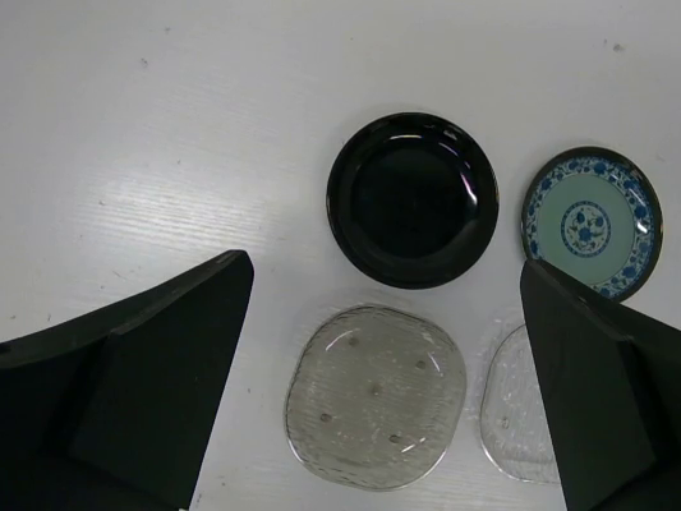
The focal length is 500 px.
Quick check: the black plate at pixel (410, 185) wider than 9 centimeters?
yes
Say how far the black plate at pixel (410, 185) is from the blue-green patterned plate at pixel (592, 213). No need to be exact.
around 18 centimeters
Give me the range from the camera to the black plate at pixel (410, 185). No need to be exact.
around 44 centimeters
